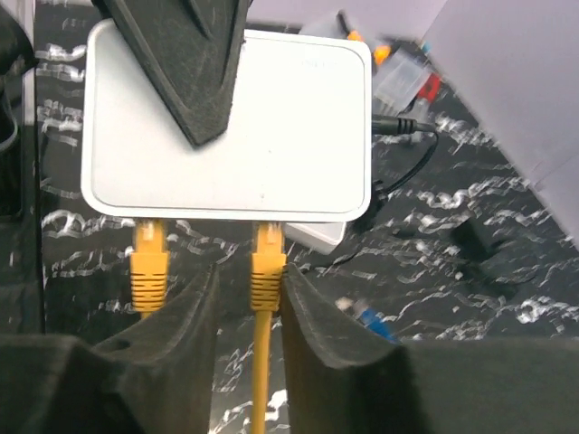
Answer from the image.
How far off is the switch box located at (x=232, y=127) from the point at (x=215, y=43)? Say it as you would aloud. one inch
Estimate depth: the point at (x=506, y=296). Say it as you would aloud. twenty inches
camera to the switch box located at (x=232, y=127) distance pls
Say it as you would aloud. five inches
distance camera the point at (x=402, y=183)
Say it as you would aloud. twenty-two inches
